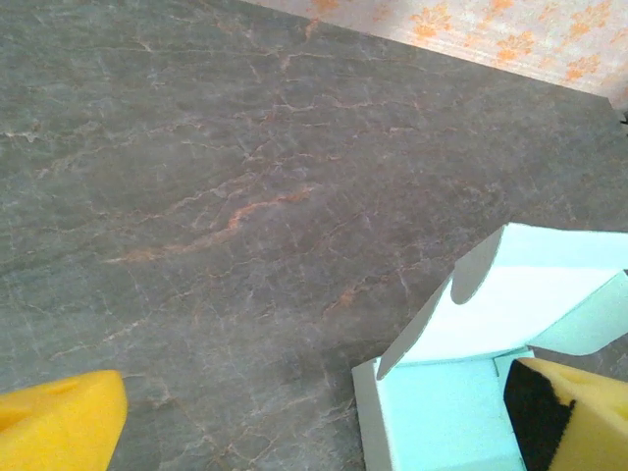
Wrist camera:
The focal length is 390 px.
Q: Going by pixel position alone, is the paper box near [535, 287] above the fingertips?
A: yes
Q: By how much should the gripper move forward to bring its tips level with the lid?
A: ~13.3 centimeters
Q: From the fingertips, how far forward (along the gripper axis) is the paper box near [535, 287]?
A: ~13.7 centimeters
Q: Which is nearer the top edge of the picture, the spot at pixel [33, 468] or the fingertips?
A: the fingertips
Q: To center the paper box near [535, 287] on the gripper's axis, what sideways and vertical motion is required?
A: right by 13.9 centimeters / down by 6.2 centimeters
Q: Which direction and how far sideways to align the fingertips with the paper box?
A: right by 13.9 centimeters
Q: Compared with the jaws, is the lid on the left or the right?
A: right
